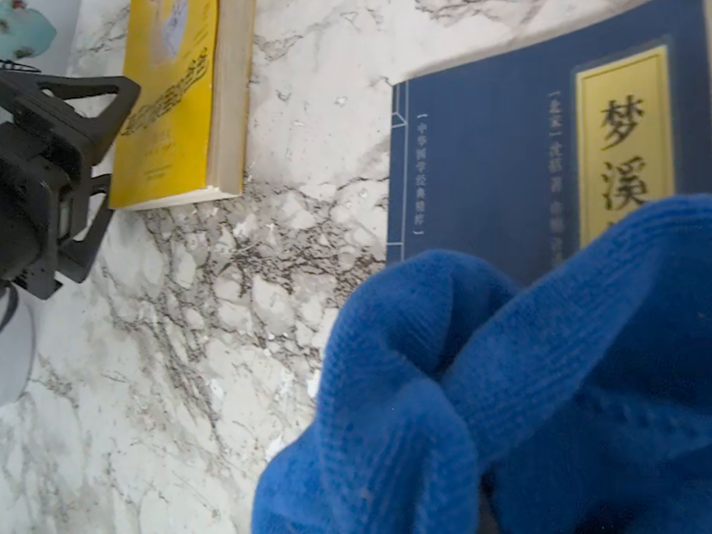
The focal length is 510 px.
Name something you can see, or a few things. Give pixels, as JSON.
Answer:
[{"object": "cloth", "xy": [622, 377]}]

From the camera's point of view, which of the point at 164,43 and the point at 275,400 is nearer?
the point at 275,400

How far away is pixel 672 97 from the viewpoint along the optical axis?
148 millimetres

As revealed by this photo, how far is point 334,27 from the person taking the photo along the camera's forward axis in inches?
10.48

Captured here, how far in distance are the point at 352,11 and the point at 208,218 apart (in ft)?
0.51

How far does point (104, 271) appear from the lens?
43.3 cm

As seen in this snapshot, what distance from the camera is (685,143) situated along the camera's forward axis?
0.476ft

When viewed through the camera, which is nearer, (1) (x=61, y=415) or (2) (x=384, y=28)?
(2) (x=384, y=28)

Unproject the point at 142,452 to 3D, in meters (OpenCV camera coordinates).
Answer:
(-0.138, 0.111, 0.370)

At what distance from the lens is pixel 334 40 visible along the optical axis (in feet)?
0.87

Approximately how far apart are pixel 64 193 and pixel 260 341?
0.398 ft

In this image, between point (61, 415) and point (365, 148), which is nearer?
point (365, 148)

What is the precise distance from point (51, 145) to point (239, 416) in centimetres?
16.3

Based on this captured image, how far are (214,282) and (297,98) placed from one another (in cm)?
11.9

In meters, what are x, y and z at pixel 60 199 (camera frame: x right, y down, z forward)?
(-0.146, -0.033, 0.269)

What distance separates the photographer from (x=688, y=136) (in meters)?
0.14

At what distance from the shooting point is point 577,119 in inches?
6.73

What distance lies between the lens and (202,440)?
12.75 inches
